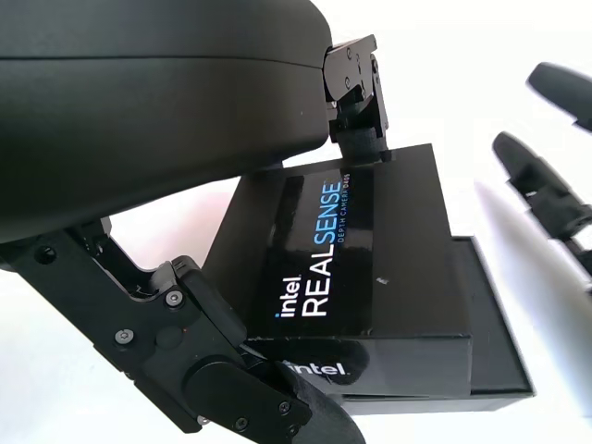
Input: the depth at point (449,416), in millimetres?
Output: about 201 millimetres
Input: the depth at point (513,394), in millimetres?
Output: about 174 millimetres
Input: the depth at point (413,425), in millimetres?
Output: about 197 millimetres
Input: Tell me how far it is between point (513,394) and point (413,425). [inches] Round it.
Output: about 2 inches
